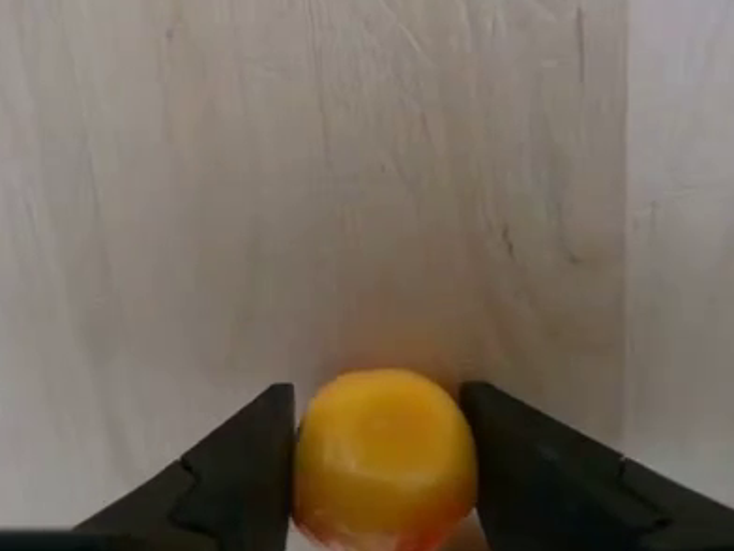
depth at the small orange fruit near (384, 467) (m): 0.085
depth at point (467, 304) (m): 0.102
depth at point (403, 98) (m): 0.097
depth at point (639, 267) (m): 0.096
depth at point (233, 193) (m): 0.106
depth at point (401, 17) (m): 0.095
